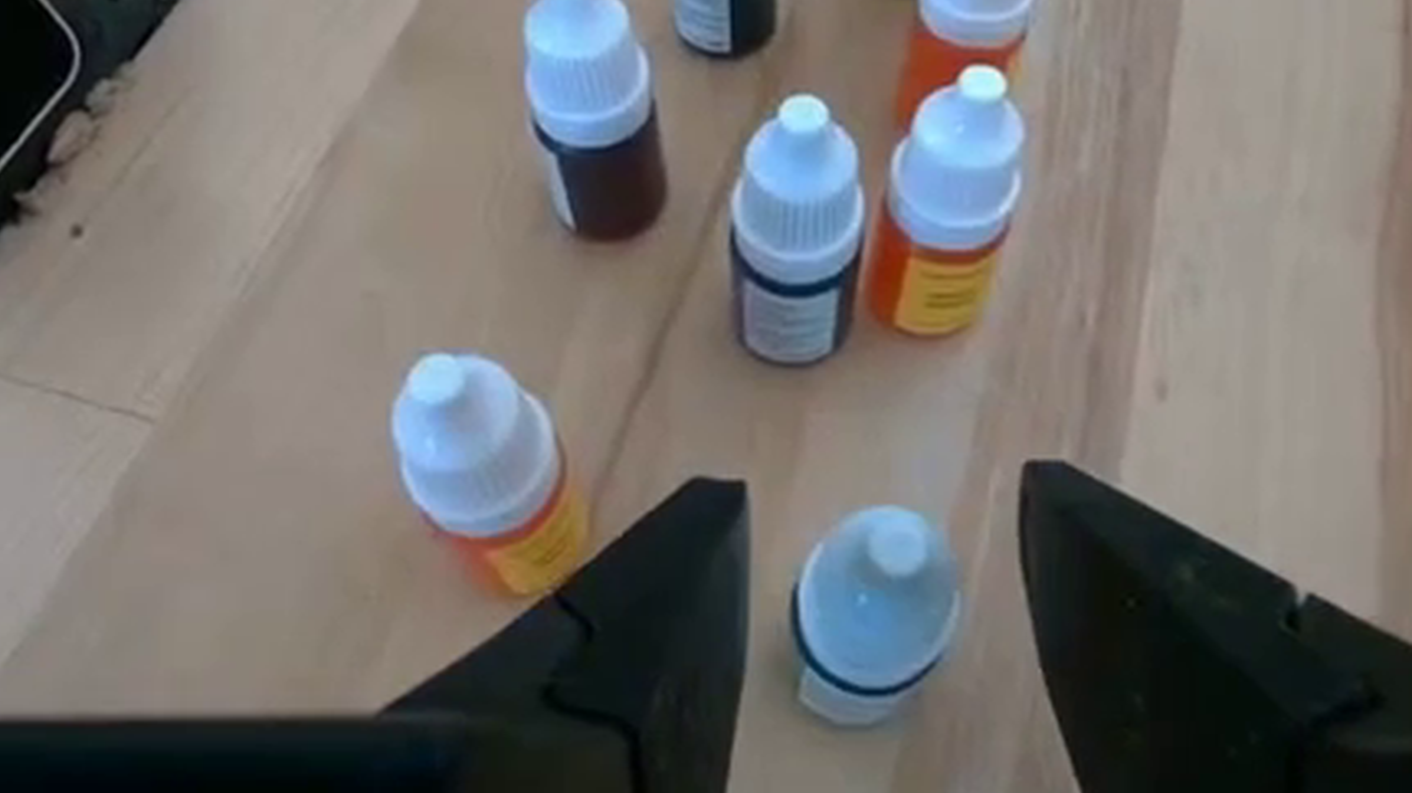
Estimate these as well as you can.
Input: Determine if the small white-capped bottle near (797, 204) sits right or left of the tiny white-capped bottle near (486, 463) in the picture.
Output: right
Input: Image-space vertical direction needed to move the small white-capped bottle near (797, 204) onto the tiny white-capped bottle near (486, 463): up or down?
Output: down
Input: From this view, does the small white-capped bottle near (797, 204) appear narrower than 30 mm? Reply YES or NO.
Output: YES
